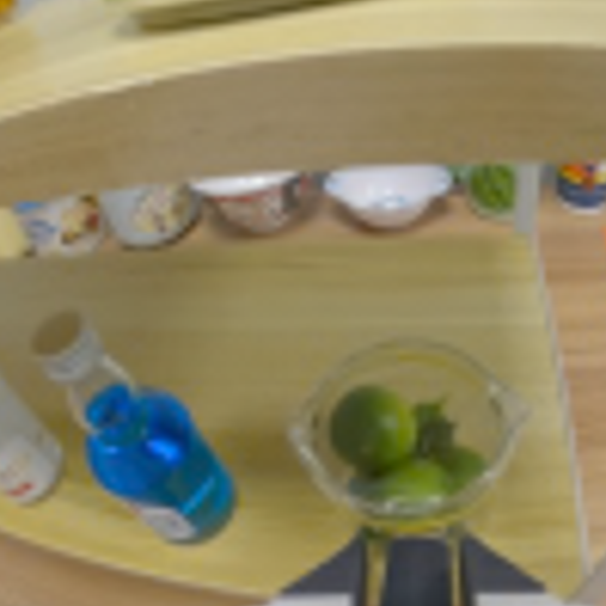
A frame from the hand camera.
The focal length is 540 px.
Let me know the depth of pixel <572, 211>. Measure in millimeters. 525
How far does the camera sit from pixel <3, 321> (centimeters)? 31.6
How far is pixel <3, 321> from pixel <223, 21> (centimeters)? 32.9
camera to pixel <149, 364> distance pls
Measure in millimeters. 261
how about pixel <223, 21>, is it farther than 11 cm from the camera no
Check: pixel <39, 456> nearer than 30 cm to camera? yes
